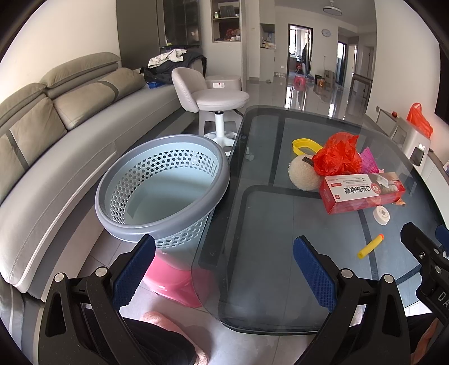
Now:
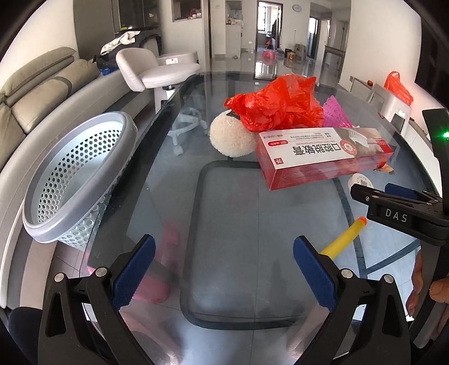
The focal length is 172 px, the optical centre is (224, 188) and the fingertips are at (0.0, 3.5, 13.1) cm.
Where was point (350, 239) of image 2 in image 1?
[366, 253]
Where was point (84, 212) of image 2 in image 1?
[196, 221]
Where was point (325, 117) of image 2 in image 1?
[362, 165]
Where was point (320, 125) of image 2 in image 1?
[359, 171]
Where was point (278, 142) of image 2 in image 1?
[336, 184]
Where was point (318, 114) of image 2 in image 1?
[358, 163]
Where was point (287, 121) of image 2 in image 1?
[340, 169]
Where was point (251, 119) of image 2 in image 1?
[327, 170]
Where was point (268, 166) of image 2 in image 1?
[330, 199]
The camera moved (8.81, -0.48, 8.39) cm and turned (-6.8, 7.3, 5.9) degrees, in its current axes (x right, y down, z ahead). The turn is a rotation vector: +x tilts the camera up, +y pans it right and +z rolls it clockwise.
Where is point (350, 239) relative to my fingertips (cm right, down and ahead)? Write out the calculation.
In image 1: (366, 253)
Lens distortion: too large to triangulate
Depth by eye ≈ 12.6 cm
Right of the camera ≈ 11.9 cm
Down from the camera ≈ 4.8 cm
Offset = (right, down, depth) - fingertips = (11.9, 4.8, 12.6) - (0.0, 3.5, 13.1) = (11.9, 1.3, -0.5) cm
Between the fingers? no
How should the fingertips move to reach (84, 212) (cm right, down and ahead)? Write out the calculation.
In image 1: (196, 221)
Lens distortion: too large to triangulate
Depth by eye ≈ 13.8 cm
Right of the camera ≈ -14.9 cm
Down from the camera ≈ 2.6 cm
Offset = (right, down, depth) - fingertips = (-14.9, 2.6, 13.8) - (0.0, 3.5, 13.1) = (-14.9, -0.9, 0.7) cm
Between the fingers? no
